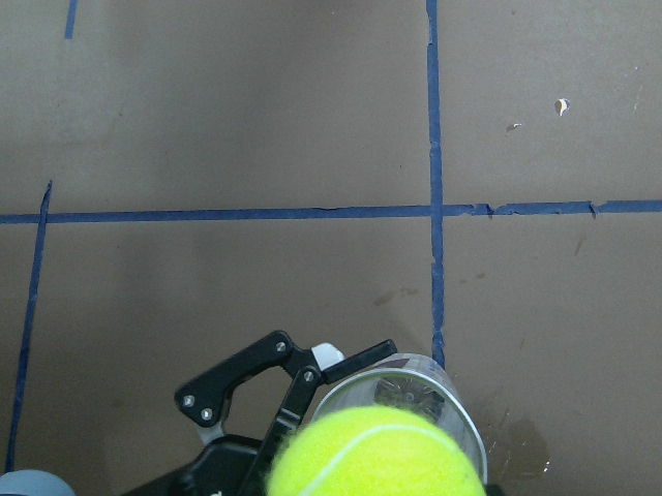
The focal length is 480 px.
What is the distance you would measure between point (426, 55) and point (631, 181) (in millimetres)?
209

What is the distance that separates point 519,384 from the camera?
38.3 centimetres

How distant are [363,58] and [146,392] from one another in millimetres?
373

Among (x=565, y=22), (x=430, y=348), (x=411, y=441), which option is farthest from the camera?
(x=565, y=22)

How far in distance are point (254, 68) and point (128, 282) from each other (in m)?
0.244

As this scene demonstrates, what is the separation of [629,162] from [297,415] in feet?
1.147

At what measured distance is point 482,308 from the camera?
39.9cm

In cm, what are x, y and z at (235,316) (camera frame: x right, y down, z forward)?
(-8.8, 6.4, 43.6)

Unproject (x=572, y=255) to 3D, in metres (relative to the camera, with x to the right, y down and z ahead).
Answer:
(0.197, 0.008, 0.393)

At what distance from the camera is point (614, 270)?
1.263 feet

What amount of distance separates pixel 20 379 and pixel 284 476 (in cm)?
43.5

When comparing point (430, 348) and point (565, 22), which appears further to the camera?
point (565, 22)

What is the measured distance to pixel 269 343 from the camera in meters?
0.231

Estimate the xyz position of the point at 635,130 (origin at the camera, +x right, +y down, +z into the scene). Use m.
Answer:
(0.255, -0.097, 0.401)

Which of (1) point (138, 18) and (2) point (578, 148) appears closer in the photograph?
(2) point (578, 148)

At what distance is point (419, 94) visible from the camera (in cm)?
44.1

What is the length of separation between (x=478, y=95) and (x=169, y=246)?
0.320 m

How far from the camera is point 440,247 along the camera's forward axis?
1.358ft

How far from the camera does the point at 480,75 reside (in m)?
0.434

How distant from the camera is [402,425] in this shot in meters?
0.146

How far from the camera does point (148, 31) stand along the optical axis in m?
0.508

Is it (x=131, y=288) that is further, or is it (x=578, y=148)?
(x=131, y=288)

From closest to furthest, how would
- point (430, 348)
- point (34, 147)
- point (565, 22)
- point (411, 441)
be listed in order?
point (411, 441) → point (430, 348) → point (565, 22) → point (34, 147)
